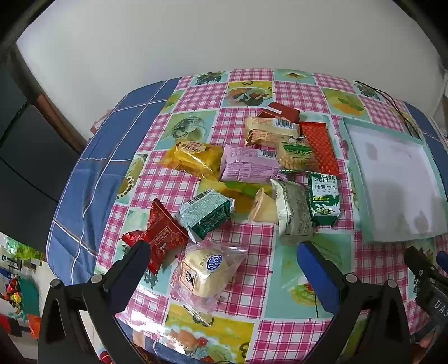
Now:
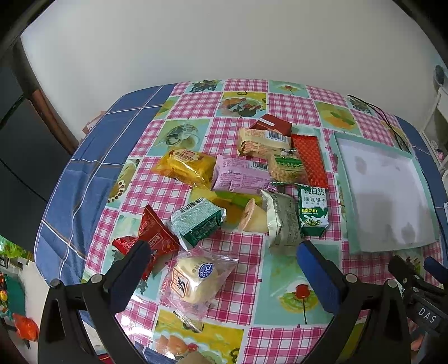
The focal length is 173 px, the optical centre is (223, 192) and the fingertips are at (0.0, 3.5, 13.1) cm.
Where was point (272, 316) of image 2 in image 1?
[283, 309]
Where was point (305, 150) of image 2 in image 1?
[314, 137]
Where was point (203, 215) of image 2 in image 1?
[211, 206]
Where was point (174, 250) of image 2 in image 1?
[183, 242]
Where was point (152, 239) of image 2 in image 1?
[161, 232]
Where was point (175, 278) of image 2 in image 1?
[184, 271]
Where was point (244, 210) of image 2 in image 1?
[253, 200]
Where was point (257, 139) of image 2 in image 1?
[264, 127]
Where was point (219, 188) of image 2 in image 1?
[228, 179]
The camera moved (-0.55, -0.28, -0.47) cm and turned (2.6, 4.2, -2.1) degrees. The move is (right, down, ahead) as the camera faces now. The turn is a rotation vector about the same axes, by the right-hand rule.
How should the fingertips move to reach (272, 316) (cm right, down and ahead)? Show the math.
Same point in image 1: (283, 309)
Lens distortion: too large to triangulate
Depth by eye ≈ 16.4 cm
Right of the camera ≈ 6.0 cm
Down from the camera ≈ 15.1 cm
Offset = (right, down, depth) - fingertips = (6.0, 15.1, 16.4) - (0.0, 3.5, 13.1) = (6.0, 11.6, 3.3) cm
Is that point where the fingertips would close? no
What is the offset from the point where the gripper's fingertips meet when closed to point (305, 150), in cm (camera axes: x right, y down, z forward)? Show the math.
Same point in image 1: (314, 137)
Lens distortion: too large to triangulate
Depth by eye ≈ 28.0 cm
Right of the camera ≈ 14.8 cm
Down from the camera ≈ -7.6 cm
Offset = (right, down, depth) - fingertips = (14.8, -7.6, 28.0) - (0.0, 3.5, 13.1) = (14.8, -11.1, 14.9) cm
Is that point where the fingertips would close? no
